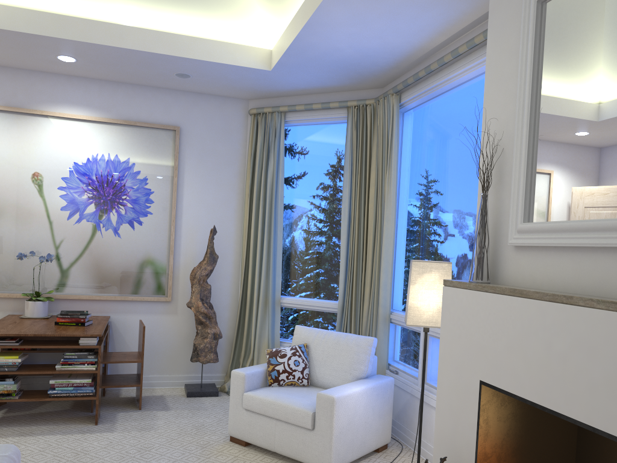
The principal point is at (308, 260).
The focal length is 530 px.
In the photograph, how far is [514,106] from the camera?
2011 mm

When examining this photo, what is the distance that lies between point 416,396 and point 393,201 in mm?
1346

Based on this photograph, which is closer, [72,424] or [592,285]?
[592,285]

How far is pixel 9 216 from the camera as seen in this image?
412cm

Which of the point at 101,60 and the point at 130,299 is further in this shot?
the point at 130,299

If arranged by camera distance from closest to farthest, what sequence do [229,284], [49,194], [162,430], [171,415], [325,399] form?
[325,399], [162,430], [171,415], [49,194], [229,284]

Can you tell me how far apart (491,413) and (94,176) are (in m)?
3.55

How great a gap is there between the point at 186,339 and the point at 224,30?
2.47m

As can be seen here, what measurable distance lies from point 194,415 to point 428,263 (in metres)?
2.17

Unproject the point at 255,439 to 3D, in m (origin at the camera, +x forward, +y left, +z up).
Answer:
(3.20, 0.32, -1.07)

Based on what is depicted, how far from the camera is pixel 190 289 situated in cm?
455

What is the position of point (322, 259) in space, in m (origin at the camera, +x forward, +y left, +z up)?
(4.40, -0.12, 0.01)

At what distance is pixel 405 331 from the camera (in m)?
3.60

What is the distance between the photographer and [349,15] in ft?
9.46

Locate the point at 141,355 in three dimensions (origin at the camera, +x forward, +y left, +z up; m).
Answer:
(3.90, 1.22, -0.70)

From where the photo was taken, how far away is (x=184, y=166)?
450 centimetres

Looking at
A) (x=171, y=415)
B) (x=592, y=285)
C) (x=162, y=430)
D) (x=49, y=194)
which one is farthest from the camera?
(x=49, y=194)

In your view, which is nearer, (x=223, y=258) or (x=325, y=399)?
(x=325, y=399)

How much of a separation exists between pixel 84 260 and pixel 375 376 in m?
2.51

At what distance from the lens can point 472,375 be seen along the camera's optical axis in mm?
2017

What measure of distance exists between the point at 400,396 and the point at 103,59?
3140 mm

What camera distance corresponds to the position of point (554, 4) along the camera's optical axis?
182 centimetres

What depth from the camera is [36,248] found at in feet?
13.7
